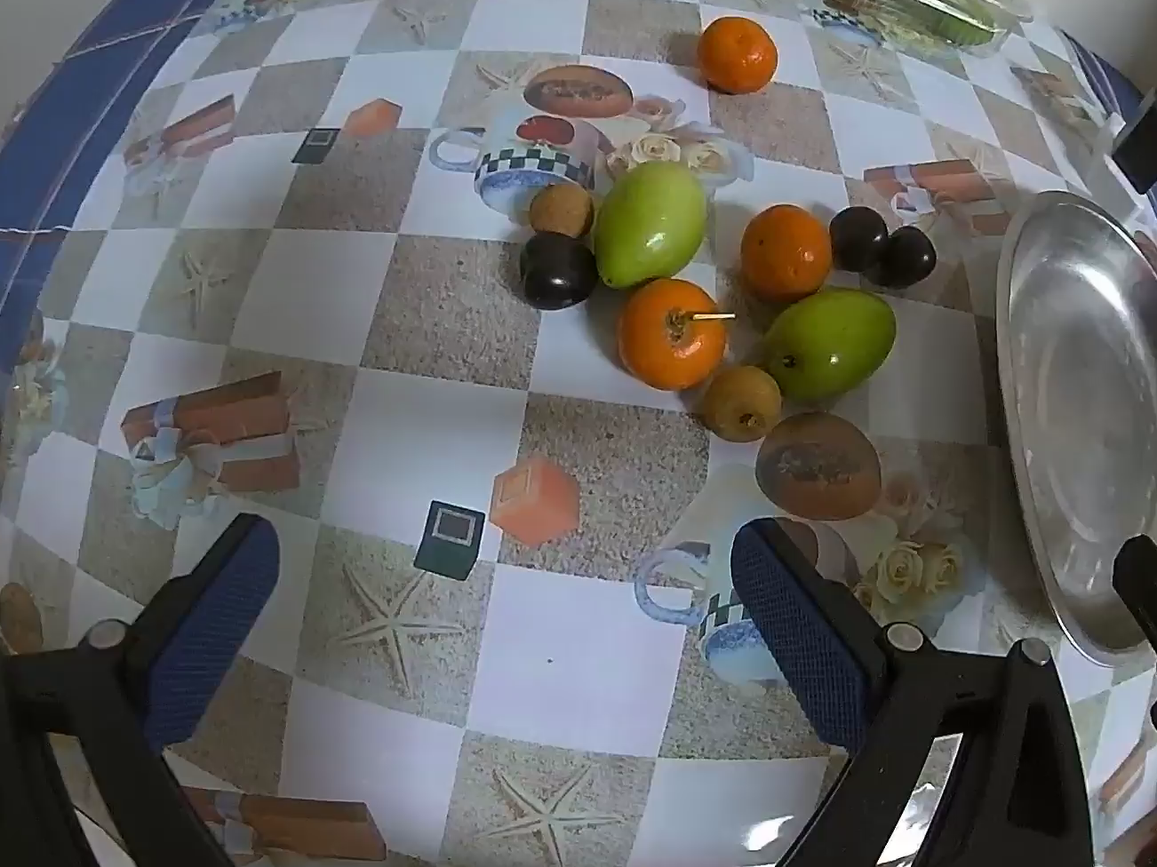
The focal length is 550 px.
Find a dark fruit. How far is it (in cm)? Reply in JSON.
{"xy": [557, 268], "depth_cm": 18.9}
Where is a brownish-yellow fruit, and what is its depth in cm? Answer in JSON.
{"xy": [739, 409], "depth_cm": 16.4}
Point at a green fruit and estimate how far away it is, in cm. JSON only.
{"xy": [828, 340], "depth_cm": 15.6}
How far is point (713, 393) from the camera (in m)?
0.171
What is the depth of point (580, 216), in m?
0.200
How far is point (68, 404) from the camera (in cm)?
22.6
